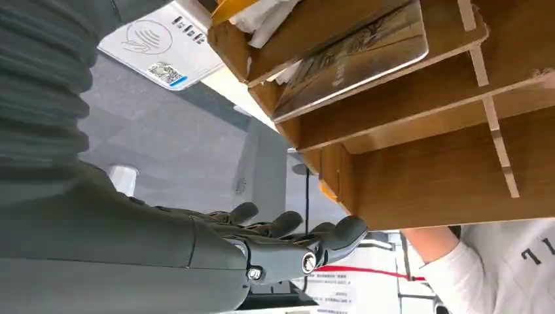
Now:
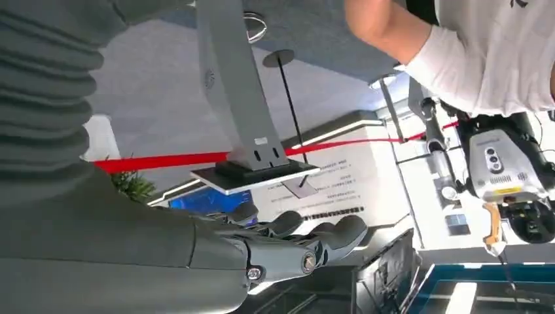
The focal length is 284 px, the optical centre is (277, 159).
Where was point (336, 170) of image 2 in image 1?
[333, 283]
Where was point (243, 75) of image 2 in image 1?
[272, 192]
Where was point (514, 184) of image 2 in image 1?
out of view
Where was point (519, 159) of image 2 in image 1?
out of view
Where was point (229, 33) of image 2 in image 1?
[271, 152]
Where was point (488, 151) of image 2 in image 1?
out of view
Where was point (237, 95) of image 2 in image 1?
[262, 210]
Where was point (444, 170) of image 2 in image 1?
out of view
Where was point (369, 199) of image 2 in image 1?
out of view
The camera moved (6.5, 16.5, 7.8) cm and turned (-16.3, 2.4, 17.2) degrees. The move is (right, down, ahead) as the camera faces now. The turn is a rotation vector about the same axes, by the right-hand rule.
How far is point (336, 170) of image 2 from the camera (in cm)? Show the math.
In image 1: (333, 283)
Lens distortion: small
With the camera's turn undone = (333, 283) rotated by (16.3, -2.4, -17.2) degrees = (337, 178)
Shift in y = 178 - 170 = 8 px, too small to triangulate
Estimated depth ≈ 551.8 cm
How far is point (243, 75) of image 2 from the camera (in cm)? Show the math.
In image 1: (272, 192)
Lens distortion: small
With the camera's turn undone = (272, 192) rotated by (16.3, -2.4, -17.2) degrees = (258, 114)
Shift in y = 114 - 75 = 39 px
Pixels from centre = 114 - 159 = -45 px
Depth = (focal length · move down - pixels from centre · move ahead) / shift = (284 · 16.5 - (-45) · 7.8) / 39 = (4686 - (-351)) / 39 = 5037 / 39 = 129.2 cm
